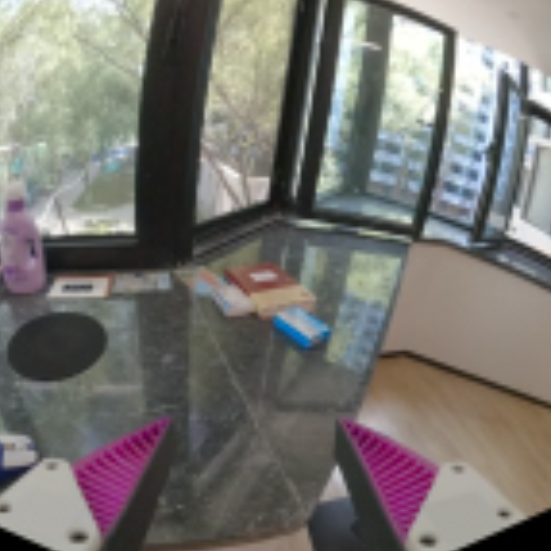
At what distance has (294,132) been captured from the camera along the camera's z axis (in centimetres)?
134.9

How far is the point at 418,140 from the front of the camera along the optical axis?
4.646ft

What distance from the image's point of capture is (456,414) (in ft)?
5.541

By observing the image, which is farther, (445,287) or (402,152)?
(445,287)

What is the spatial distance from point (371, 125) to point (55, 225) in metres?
1.289

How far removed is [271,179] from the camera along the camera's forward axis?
1414mm

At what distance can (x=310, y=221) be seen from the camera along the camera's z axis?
4.868ft

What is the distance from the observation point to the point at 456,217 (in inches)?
72.34

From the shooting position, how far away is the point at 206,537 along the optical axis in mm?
293

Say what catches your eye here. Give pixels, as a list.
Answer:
- glass table (190, 391)

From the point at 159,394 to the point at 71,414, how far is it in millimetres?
150

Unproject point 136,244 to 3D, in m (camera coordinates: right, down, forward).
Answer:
(-0.362, -0.086, 0.832)

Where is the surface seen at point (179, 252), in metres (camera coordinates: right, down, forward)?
(-0.259, -0.065, 0.888)

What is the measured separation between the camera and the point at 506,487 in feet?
3.841

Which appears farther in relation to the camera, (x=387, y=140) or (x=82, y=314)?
(x=387, y=140)

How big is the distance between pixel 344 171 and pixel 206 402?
48.17 inches

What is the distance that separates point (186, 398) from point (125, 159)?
619 millimetres

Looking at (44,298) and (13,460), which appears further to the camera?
(44,298)
